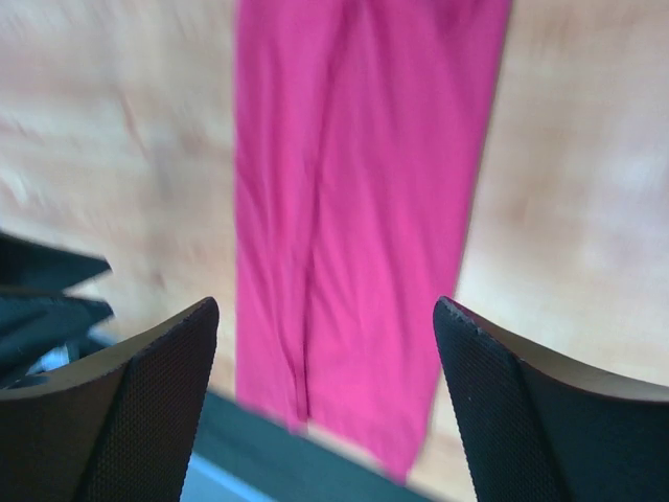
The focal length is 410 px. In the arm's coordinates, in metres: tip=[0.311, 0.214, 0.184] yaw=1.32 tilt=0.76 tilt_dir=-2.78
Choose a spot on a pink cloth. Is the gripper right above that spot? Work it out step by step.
Pink cloth: pixel (366, 94)
Where the gripper would land: (437, 226)
Offset right in the picture ≈ -0.050 m
Offset up in the picture ≈ 0.088 m
Picture right, in the arm's axes = (cos(yaw), sin(yaw)) = (cos(1.32), sin(1.32)) = (0.248, 0.969)
Picture up, in the arm's axes = (-sin(yaw), cos(yaw)) = (-0.969, 0.248)
Move = offset right × picture right + offset up × picture up = -0.050 × (0.248, 0.969) + 0.088 × (-0.969, 0.248) = (-0.098, -0.027) m
Goal = tip + move = (0.311, 0.214) + (-0.098, -0.027) = (0.213, 0.187) m
Length of the move = √((-0.098)² + (-0.027)²) = 0.102 m
Lined up (within 0.02 m)? 0.102 ≥ 0.02, so no
